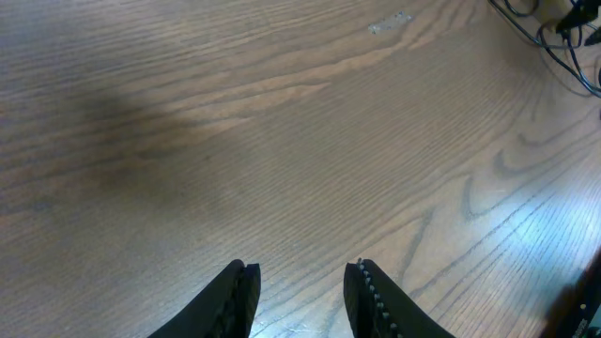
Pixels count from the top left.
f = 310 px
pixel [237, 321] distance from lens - 8.3 cm
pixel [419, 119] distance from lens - 37.6 cm
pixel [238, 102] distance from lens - 29.7 cm
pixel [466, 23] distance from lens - 46.9 cm
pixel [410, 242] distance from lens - 32.3 cm
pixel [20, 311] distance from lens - 20.0 cm
